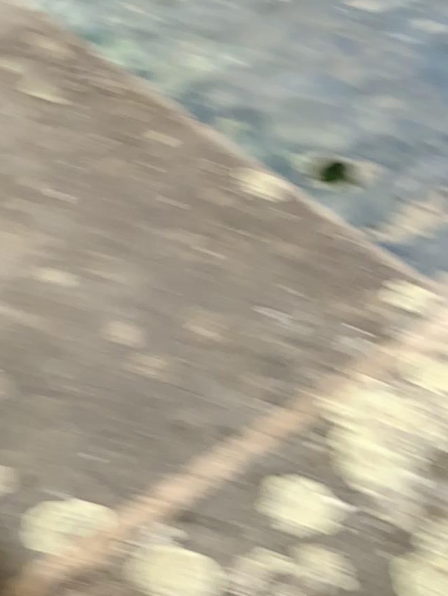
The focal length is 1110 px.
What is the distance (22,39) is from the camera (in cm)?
122

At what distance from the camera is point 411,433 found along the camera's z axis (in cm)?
81

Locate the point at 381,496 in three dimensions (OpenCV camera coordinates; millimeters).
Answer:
(109, 137, 769)

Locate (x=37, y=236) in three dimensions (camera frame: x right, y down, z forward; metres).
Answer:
(-0.16, -0.05, 0.97)

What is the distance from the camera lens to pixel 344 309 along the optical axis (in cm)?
90

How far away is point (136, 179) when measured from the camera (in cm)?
103

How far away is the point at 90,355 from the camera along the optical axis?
34.1 inches

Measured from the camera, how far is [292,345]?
875 millimetres

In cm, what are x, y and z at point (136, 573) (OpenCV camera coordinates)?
(-6, 18, 72)

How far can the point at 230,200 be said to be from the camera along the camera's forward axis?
1011 mm

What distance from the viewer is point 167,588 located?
712 millimetres

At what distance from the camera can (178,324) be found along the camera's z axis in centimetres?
89
